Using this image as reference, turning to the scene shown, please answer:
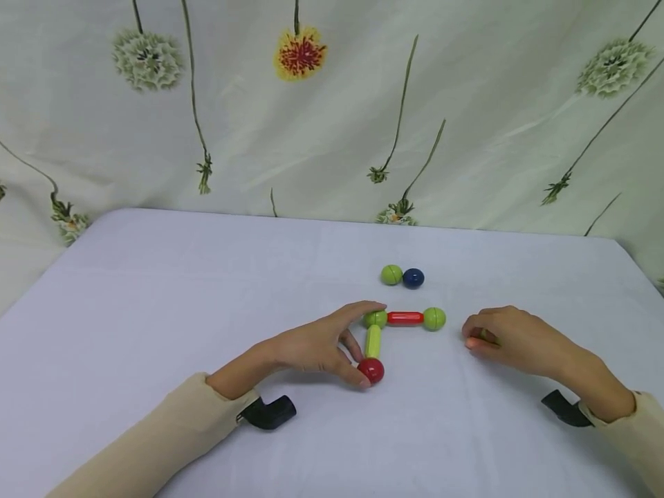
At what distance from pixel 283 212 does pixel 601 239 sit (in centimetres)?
63.8

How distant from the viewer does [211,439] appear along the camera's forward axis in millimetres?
342

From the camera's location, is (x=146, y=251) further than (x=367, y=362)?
Yes

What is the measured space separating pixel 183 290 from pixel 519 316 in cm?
47.0

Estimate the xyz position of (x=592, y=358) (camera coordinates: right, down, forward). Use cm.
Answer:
(27.9, 13.2, 32.4)

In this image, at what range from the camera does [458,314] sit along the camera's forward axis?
19.69 inches

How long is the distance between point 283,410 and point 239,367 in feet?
0.253

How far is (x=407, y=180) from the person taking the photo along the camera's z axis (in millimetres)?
564

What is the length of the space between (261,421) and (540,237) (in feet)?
1.981

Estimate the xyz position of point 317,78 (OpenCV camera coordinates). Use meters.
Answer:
(-0.018, -0.249, 0.446)

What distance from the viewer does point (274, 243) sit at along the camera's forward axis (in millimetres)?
610

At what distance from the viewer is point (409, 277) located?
525 millimetres

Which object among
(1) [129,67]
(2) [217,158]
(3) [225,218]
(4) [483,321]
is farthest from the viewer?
(3) [225,218]

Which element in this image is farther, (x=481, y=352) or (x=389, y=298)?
(x=389, y=298)

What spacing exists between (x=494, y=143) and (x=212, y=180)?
0.483 metres

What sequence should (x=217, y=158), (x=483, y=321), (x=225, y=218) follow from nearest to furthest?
(x=483, y=321) → (x=217, y=158) → (x=225, y=218)

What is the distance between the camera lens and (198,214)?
691 millimetres

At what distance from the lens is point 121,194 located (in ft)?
2.204

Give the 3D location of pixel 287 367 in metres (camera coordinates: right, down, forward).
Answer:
(-0.046, 0.140, 0.366)

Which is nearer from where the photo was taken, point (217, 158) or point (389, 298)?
point (389, 298)

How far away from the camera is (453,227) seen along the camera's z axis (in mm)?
643

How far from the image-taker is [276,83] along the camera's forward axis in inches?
18.72

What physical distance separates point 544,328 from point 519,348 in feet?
0.146
